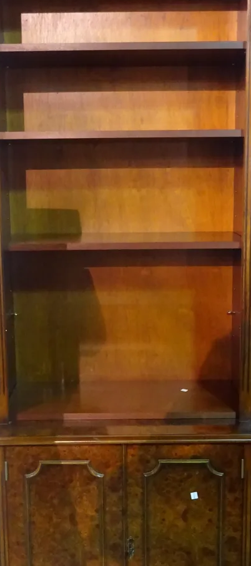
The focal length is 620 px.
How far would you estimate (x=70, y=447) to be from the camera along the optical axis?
199 centimetres

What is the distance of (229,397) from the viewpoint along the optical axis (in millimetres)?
2233

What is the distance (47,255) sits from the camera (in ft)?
7.72

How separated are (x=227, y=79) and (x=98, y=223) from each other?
0.70 m

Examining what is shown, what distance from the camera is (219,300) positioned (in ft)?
7.80

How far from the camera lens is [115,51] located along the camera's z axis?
200 cm

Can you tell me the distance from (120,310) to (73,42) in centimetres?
97

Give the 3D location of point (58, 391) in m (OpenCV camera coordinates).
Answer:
(-0.25, 0.41, 2.33)

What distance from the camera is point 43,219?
7.68ft

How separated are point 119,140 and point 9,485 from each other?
125 centimetres

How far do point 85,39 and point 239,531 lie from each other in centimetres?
179

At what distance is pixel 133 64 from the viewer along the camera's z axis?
7.42ft

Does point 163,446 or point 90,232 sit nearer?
point 163,446

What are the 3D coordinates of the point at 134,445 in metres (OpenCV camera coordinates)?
(0.03, 0.52, 1.99)

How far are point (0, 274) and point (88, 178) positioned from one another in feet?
1.79

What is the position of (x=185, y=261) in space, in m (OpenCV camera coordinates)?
(0.23, -0.08, 2.36)

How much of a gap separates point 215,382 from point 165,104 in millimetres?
1065

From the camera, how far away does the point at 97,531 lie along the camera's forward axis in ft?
6.69

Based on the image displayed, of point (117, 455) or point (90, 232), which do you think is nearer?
point (117, 455)

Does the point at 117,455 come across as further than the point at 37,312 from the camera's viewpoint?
No

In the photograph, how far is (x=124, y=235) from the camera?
2.30m
